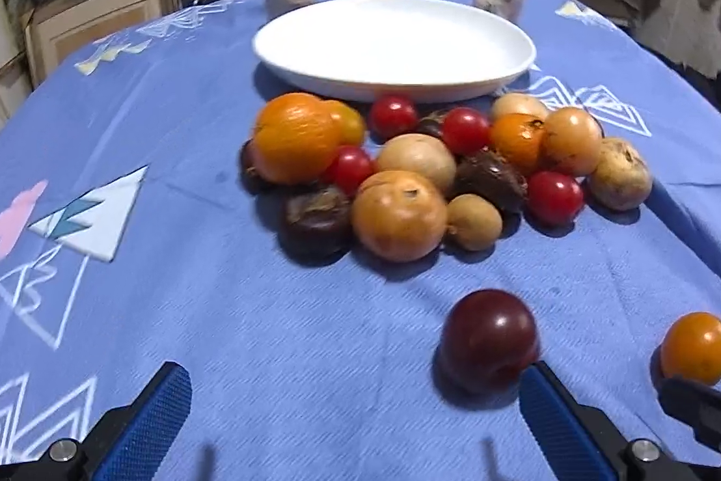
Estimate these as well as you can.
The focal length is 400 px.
toward the white plate at (361,47), the camera-relative depth direction for the orange at (296,133): farther
Considering only the image's vertical axis, the way the orange at (296,133) lies from the white plate at (361,47) is down.
